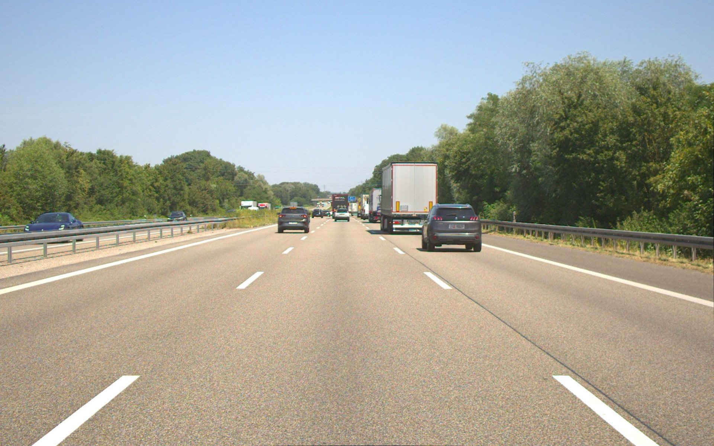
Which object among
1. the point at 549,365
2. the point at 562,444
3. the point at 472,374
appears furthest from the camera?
the point at 549,365

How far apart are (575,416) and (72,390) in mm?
4082

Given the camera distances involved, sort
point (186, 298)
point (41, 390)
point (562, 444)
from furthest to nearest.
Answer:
1. point (186, 298)
2. point (41, 390)
3. point (562, 444)

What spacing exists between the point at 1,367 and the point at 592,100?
5745cm

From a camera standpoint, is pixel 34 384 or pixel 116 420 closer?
pixel 116 420

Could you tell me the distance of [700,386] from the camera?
36.0 feet

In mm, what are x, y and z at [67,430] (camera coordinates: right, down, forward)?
(-1915, 1408, 8507)

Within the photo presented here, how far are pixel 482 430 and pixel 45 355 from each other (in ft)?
18.3

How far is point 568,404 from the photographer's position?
32.5 feet

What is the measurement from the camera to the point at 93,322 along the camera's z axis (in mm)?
16234

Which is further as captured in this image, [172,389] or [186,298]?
[186,298]

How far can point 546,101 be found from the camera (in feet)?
238

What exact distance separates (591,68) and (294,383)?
6425cm

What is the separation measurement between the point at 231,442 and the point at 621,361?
565cm

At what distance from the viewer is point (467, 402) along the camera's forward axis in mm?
9911

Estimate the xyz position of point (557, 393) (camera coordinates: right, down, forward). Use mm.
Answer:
(1651, 1414, 10387)

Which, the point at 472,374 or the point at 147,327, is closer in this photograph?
the point at 472,374

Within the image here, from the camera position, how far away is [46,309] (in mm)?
18123

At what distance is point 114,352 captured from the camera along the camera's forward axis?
42.6 ft

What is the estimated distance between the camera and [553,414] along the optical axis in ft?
30.8

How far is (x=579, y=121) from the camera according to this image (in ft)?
218

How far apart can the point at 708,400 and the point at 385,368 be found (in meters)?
3.14

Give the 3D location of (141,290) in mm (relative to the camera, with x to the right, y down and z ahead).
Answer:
(-3718, 1248, 22239)
